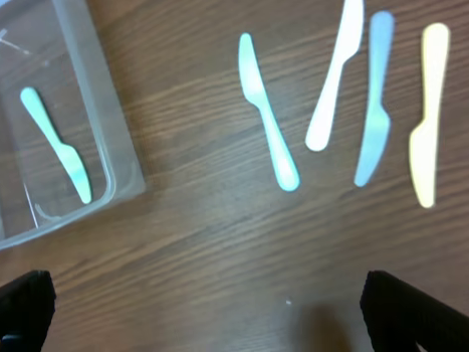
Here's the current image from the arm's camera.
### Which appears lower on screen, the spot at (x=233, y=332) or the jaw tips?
In the picture, the spot at (x=233, y=332) appears lower than the jaw tips.

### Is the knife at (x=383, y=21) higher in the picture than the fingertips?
Yes.

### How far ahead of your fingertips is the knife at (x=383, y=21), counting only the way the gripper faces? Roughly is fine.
Something like 28 cm.

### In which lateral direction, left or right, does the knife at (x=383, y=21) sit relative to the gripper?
That's right.

